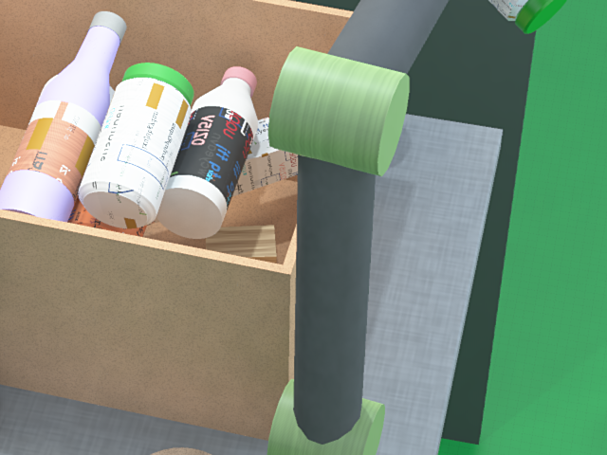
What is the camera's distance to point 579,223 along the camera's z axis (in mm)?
2955

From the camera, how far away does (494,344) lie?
2.803 meters

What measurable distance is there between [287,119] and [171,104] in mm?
388

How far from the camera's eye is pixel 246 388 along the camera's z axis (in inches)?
65.71

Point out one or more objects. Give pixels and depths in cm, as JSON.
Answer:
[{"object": "jar", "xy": [137, 146], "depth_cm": 163.5}]

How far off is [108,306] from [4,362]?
0.469 ft

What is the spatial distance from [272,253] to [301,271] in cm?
40.1

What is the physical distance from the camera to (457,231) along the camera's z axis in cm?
187.6

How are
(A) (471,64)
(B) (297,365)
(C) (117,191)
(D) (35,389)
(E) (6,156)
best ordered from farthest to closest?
1. (A) (471,64)
2. (E) (6,156)
3. (D) (35,389)
4. (C) (117,191)
5. (B) (297,365)

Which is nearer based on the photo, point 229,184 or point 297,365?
point 297,365

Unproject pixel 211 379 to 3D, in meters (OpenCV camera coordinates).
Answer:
(-0.075, 0.125, 1.672)

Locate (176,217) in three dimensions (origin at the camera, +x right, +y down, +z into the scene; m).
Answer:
(-0.105, -0.008, 1.696)

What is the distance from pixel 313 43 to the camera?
177.5 cm

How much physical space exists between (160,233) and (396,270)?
21.8cm

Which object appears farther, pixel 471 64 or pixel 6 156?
pixel 471 64

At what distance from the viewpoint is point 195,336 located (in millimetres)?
1634

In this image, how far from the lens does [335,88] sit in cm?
128.4

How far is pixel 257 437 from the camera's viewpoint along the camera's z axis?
1716mm
